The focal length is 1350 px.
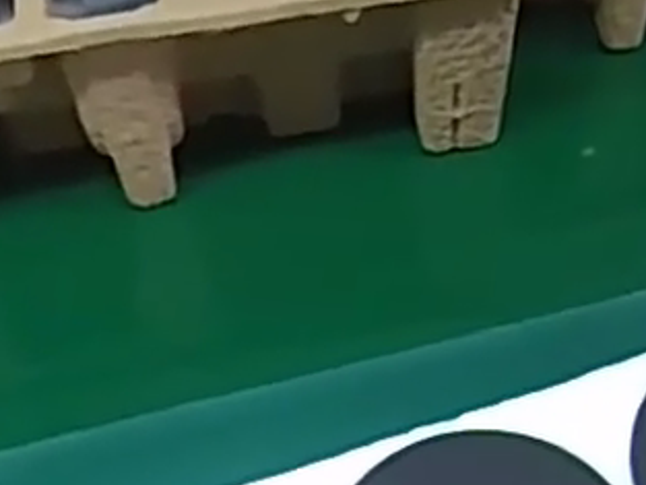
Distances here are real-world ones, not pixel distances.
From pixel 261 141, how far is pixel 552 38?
0.470ft

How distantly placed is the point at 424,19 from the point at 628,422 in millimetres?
177

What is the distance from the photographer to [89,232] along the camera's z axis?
58.8 centimetres

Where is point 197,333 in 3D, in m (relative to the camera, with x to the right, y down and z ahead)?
(-0.054, 0.039, 0.594)

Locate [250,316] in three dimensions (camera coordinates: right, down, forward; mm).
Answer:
(-31, 32, 594)

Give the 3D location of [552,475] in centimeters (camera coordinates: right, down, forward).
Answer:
(7.0, 7.1, 41.2)

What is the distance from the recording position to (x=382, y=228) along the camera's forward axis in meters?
0.592

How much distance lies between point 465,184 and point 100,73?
0.172 metres

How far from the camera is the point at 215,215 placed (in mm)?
591

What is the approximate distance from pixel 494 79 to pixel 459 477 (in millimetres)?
191

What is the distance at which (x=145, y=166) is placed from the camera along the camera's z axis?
549mm

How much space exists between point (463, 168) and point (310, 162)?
67 millimetres

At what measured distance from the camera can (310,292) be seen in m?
0.593

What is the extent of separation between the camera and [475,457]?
1.370 feet

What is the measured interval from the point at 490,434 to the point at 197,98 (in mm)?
228

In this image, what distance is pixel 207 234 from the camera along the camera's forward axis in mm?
592

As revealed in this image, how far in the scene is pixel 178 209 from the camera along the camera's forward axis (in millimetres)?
594

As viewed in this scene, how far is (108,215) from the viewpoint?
0.588 m
